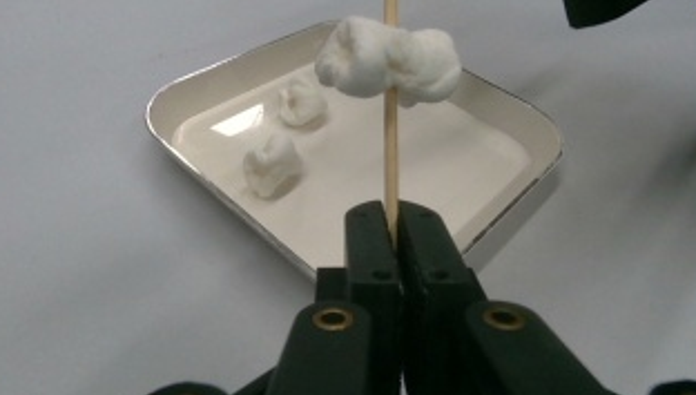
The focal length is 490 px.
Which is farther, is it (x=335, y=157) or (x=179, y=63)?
(x=179, y=63)

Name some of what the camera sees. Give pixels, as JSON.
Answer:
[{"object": "thin wooden skewer", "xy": [391, 148]}]

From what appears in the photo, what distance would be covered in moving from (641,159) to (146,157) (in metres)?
0.246

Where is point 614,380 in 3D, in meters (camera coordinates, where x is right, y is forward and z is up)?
(0.091, 0.164, -0.063)

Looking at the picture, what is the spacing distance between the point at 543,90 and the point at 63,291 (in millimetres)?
268

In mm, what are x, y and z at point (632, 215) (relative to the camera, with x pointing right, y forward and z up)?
(130, 224, -8)

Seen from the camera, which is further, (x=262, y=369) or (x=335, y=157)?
(x=335, y=157)

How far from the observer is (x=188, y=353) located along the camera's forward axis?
0.153m

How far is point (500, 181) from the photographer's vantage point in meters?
0.227

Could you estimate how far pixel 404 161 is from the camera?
0.229 m

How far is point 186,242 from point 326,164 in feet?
0.235

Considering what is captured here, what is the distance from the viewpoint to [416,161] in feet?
0.754

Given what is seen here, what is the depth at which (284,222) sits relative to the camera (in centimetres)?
19.4

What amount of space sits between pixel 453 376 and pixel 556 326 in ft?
0.408

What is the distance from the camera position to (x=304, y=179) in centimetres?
21.2

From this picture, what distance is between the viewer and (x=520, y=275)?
192 mm

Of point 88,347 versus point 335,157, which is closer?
point 88,347

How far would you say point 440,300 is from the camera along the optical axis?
0.237 ft
